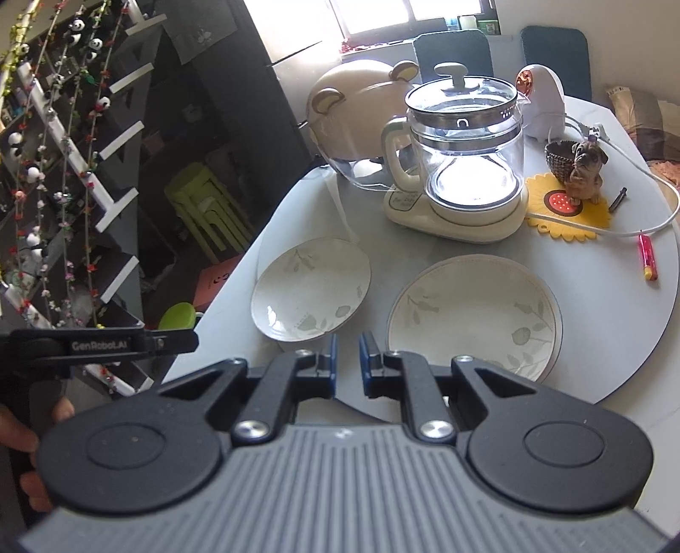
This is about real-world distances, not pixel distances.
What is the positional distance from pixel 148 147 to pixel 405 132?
201.7 centimetres

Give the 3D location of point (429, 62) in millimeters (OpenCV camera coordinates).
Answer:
(391, -935, 1215)

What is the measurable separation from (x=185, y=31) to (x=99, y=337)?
1.771 metres

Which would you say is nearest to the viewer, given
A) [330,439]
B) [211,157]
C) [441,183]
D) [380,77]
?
[330,439]

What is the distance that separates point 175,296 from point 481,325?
6.075ft

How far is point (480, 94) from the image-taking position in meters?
0.317

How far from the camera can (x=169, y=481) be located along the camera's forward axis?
0.121 ft

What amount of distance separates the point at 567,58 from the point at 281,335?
166.2 cm

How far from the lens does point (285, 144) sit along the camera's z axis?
153.4 cm

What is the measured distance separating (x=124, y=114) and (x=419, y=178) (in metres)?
1.634

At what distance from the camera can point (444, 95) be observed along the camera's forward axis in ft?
1.110

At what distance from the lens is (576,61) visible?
956 mm

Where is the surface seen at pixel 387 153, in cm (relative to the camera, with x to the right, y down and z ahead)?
(6.3, -16.3, 44.5)

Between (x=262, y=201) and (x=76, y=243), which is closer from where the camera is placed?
(x=76, y=243)

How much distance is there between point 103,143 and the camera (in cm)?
101.5

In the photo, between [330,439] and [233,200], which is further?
[233,200]

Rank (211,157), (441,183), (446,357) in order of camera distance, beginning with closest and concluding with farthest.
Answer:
(446,357), (441,183), (211,157)

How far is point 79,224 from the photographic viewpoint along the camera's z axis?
1037mm

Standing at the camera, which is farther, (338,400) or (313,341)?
(313,341)

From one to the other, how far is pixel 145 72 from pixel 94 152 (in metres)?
0.443

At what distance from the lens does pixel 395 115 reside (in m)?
0.506

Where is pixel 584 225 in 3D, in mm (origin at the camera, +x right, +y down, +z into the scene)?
(371, -59, 383)

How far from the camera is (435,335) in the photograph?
357mm
